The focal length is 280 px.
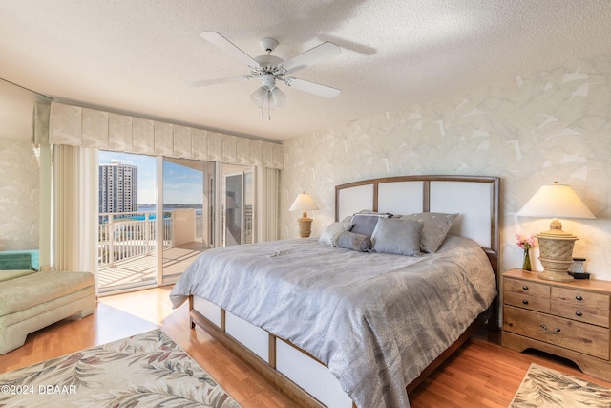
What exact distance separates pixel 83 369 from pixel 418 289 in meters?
2.52

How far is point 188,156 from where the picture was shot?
4.30 meters

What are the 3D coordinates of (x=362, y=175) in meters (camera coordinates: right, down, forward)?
(0.84, -0.42, 4.09)

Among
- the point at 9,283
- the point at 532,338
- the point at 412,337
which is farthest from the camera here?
the point at 9,283

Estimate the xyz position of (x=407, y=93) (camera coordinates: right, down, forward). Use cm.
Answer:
(114, -124, 309)

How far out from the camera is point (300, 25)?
6.31 ft

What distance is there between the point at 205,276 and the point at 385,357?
1.77 metres

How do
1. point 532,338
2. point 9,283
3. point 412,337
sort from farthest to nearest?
point 9,283 → point 532,338 → point 412,337

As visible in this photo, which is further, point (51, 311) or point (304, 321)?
point (51, 311)

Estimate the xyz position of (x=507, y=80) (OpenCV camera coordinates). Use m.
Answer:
(2.01, -1.22, 2.75)

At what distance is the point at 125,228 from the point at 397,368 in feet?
17.7

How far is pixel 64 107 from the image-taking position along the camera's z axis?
10.9ft

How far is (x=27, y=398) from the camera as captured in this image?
5.84 ft

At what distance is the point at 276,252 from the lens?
8.41 ft

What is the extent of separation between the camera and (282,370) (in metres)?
1.80

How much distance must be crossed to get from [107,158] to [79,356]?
2624 millimetres

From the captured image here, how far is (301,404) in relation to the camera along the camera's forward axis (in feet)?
5.46

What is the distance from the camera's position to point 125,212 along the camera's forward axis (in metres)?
4.79

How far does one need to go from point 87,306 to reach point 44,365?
1.03m

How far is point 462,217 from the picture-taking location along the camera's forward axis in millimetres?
3025

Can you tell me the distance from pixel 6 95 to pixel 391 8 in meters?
3.97

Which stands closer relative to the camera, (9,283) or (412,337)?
(412,337)

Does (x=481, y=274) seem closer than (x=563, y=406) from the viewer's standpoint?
No
